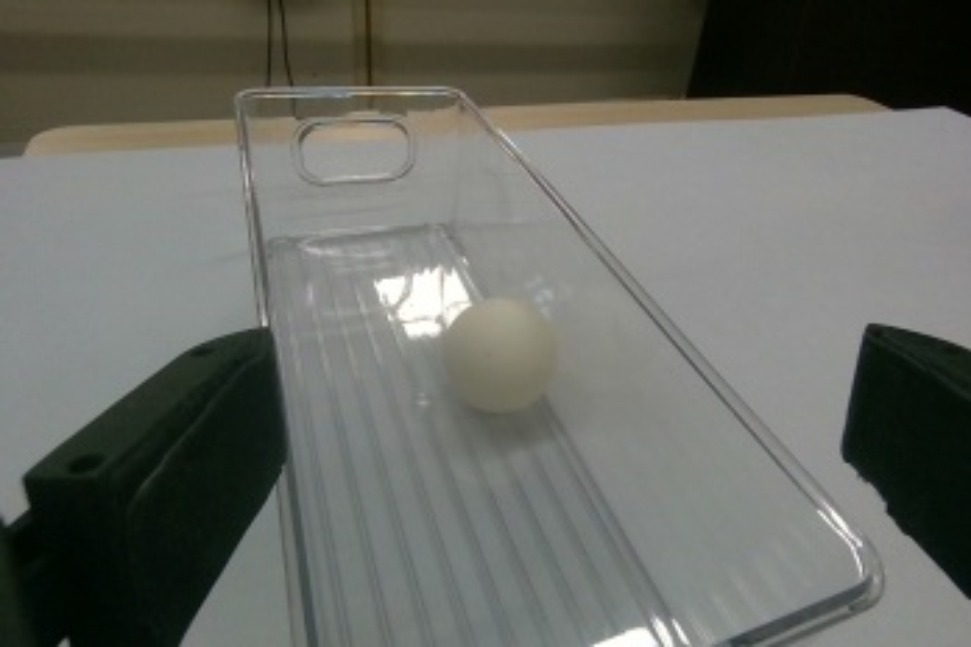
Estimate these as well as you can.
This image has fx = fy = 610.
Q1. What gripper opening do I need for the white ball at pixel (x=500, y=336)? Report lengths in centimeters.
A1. 3.8

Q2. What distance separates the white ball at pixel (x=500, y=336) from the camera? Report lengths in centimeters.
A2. 20.2

